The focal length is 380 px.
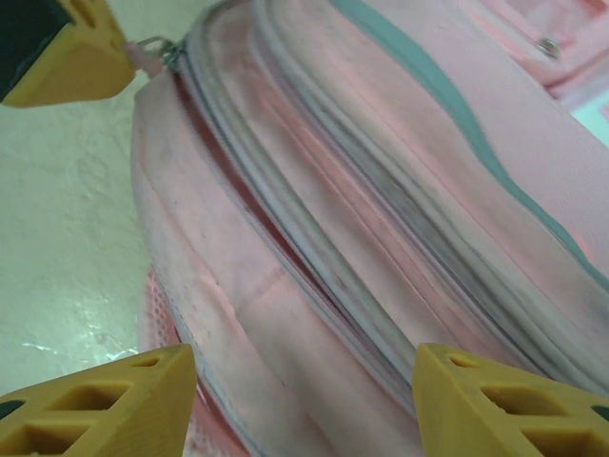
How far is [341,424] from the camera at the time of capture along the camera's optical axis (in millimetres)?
132

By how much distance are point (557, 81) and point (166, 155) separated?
221mm

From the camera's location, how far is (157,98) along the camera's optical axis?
0.164 metres

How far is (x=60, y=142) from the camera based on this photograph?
0.972 feet

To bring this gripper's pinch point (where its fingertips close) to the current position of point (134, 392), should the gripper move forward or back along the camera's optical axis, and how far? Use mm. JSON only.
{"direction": "back", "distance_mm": 26}

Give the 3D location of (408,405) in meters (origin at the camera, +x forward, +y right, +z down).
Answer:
(0.128, 0.037, 0.062)

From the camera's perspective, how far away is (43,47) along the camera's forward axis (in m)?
0.102

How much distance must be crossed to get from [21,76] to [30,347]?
0.202 m

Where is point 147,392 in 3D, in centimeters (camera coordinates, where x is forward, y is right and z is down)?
(6.9, -2.9, 3.1)

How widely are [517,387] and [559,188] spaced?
139 mm

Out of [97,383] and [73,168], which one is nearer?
[97,383]

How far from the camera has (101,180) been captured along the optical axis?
28.5 cm

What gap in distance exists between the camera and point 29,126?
0.301 meters

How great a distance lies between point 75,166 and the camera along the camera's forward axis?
28.9 centimetres

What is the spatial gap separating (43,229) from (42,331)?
0.073 metres

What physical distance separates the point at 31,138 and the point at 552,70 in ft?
1.220

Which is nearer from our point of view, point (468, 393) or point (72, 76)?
point (468, 393)

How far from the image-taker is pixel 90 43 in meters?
0.108

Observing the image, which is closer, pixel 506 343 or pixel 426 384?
pixel 426 384

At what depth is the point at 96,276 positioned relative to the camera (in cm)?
25.7

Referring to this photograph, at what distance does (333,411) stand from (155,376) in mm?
80

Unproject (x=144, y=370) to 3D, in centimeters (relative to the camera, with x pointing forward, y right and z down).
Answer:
(7.6, -3.2, 3.0)

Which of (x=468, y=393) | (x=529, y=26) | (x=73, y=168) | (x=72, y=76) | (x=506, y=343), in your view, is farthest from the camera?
(x=73, y=168)

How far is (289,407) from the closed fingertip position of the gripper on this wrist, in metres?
0.056

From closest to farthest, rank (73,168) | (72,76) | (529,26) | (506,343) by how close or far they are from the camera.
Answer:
(72,76)
(506,343)
(529,26)
(73,168)

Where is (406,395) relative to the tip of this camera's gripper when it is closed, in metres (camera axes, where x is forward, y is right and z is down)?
(0.035, 0.035, 0.025)

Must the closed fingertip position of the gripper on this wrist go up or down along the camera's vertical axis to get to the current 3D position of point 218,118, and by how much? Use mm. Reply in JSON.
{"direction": "up", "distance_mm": 77}
